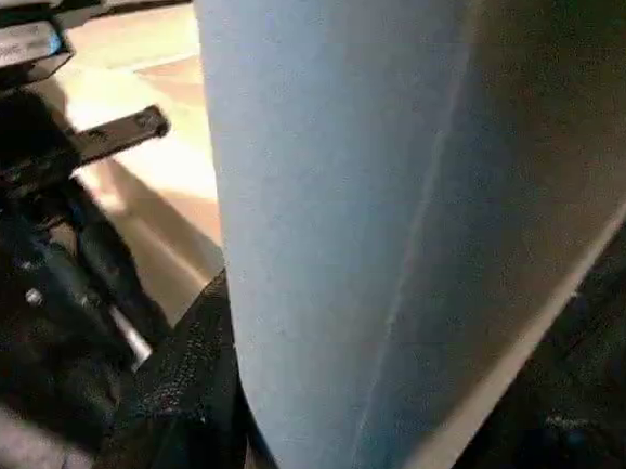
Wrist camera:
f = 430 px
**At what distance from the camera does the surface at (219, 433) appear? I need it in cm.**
It's 6.8 centimeters away.

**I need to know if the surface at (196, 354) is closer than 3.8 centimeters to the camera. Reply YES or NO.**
NO

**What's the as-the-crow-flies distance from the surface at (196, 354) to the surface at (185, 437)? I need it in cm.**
That's roughly 1.5 centimeters.

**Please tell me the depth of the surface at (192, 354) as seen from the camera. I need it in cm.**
It's about 7.6 centimeters away.

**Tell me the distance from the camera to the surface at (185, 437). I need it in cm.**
6.5 centimeters.

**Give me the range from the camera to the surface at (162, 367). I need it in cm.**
Close to 7.4 centimeters.

